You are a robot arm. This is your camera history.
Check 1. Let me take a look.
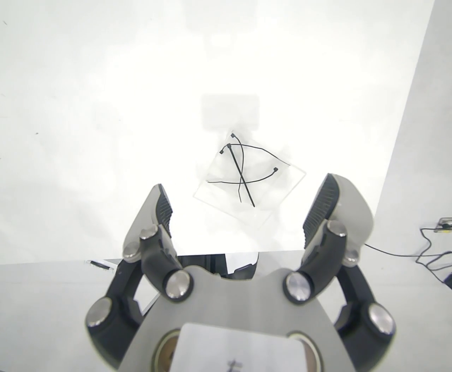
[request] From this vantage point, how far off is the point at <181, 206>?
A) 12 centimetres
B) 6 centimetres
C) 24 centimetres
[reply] C
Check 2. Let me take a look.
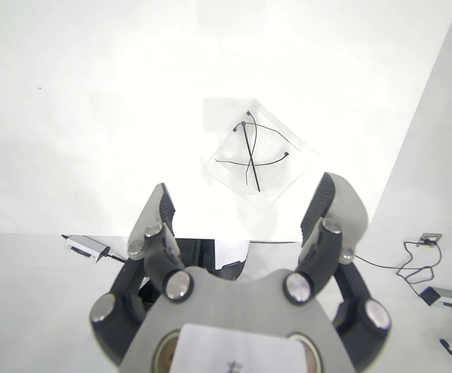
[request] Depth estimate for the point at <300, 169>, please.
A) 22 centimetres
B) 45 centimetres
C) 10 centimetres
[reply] A
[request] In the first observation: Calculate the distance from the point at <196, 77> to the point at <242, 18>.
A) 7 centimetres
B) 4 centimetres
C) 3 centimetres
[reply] A
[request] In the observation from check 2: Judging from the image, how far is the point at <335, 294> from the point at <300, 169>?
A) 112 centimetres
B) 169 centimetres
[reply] B
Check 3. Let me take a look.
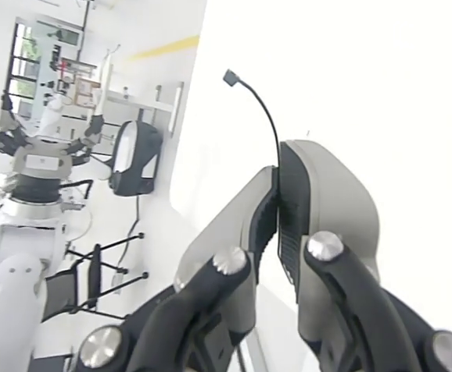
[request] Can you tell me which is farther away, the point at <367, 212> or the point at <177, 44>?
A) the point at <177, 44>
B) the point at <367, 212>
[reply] A
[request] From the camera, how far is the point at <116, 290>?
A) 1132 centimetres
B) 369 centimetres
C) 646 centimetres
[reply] B
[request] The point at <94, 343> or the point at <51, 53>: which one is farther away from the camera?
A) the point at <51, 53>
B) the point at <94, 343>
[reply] A
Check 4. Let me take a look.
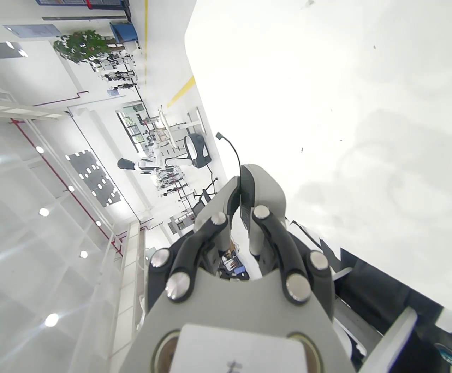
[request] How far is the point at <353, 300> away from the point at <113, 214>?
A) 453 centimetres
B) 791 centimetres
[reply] B
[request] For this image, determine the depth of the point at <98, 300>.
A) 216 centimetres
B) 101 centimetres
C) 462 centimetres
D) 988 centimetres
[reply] C
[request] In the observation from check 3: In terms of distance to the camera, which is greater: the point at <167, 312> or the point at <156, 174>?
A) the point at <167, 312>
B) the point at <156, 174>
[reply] B
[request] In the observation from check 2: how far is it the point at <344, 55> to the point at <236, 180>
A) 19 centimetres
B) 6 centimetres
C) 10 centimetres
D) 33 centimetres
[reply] A
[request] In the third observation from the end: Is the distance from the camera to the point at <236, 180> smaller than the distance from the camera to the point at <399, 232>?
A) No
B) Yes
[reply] B
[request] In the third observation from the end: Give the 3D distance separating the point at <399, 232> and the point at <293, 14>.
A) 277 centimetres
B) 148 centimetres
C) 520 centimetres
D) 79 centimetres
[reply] B
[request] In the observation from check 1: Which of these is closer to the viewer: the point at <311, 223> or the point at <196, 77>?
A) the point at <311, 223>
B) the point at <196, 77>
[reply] A
